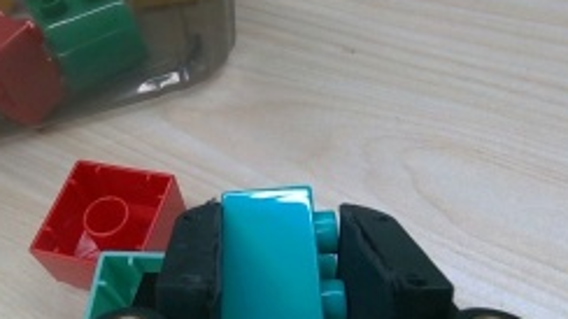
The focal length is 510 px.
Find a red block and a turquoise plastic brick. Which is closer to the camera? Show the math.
Red block: at (119, 206), depth: about 14.3 cm
Turquoise plastic brick: at (282, 308), depth: about 8.8 cm
Depths: 8.8 < 14.3
Closer: turquoise plastic brick
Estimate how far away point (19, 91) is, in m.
0.174
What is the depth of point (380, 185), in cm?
16.2
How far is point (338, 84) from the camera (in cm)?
18.8
